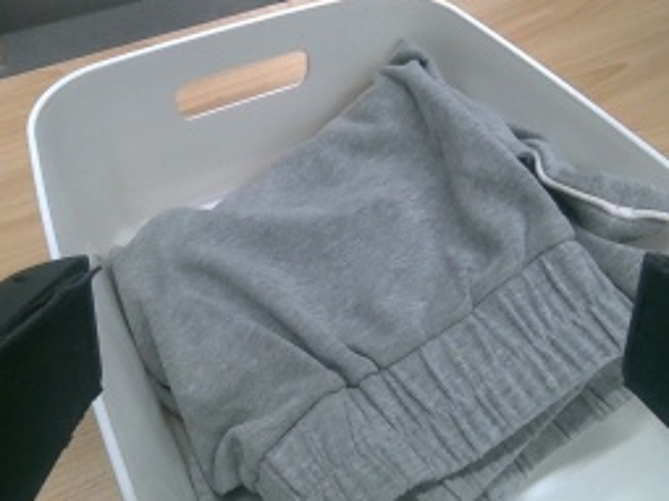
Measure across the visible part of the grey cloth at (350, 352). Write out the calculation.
Real size ≈ 16.4 cm
Opposite edges: (192, 461), (560, 209)
Size in the image = √((560 − 192)² + (461 − 209)²) = 446 px
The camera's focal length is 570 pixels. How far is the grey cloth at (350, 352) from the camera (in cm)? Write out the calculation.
Depth = focal length × real size ÷ size in the image = 570 × 16.4 ÷ 446 = 21.0 cm
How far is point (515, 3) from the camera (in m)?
0.451
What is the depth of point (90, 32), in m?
1.477
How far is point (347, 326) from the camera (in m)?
0.220
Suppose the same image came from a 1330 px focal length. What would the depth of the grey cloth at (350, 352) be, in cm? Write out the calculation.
Depth = focal length × real size ÷ size in the image = 1330 × 16.4 ÷ 446 = 48.9 cm
